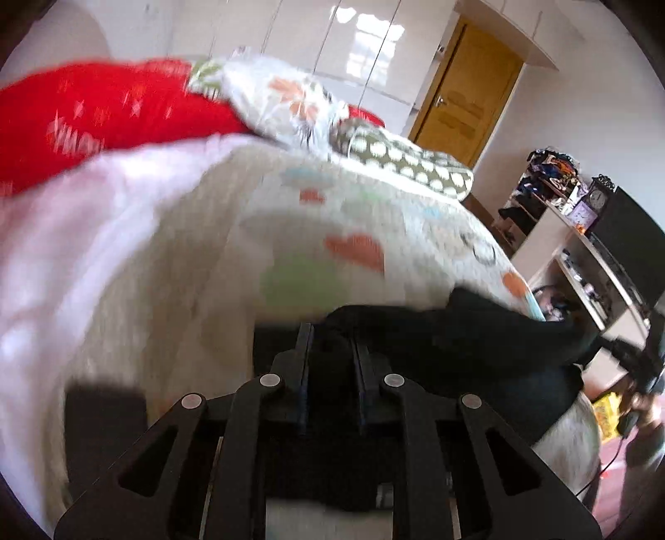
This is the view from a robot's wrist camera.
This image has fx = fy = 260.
Between point x=270, y=317 and point x=435, y=73, the one that lies farther from the camera is point x=435, y=73.
Along the camera's viewing axis, point x=513, y=107 is 1958 mm out.
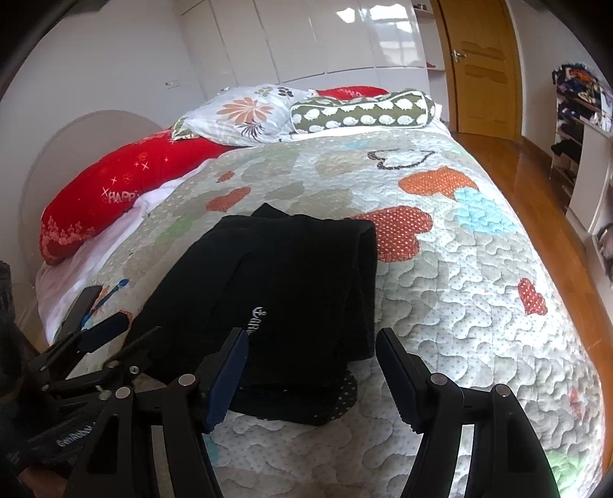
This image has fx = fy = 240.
Between point x=189, y=308 and point x=301, y=95, the one that lies farther from the camera is point x=301, y=95.
Along the camera's viewing axis, point x=446, y=320 is 153 mm out.
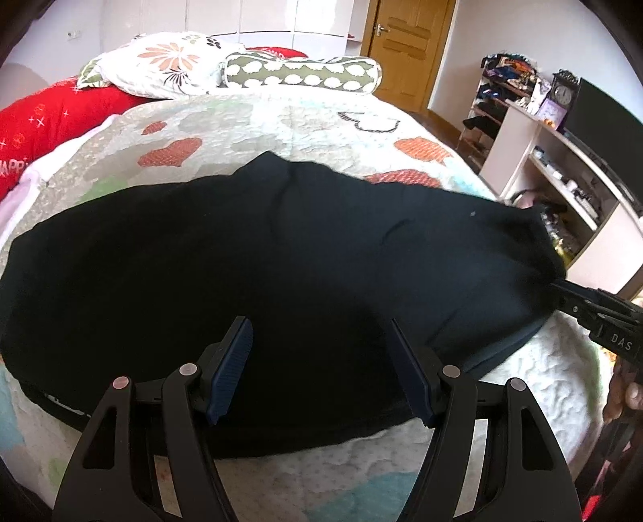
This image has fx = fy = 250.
Between point x=384, y=251 and point x=401, y=197, the one that lies farther from the camera is point x=401, y=197.
Along the camera's viewing axis, point x=224, y=245 is 146 mm out.
